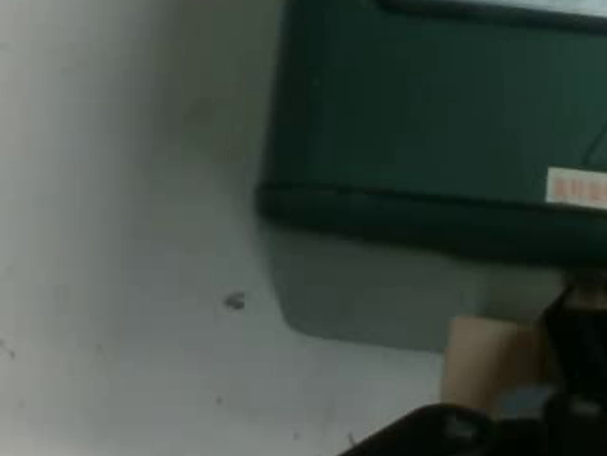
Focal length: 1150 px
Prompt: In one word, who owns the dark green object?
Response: Unknown

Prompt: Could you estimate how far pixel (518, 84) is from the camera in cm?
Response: Somewhere near 18.9 centimetres.

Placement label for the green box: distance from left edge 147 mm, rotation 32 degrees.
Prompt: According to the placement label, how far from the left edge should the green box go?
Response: It should go 147 mm from the left edge.

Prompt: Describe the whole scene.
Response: A dark green, box-like object with rounded edges sits on a pale, slightly marked surface, with a small printed label on its side. A tan block-like piece and black gripper parts are visible at the lower right. The picture is dim and a little blurry.

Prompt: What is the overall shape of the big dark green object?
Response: Boxy with rounded corners

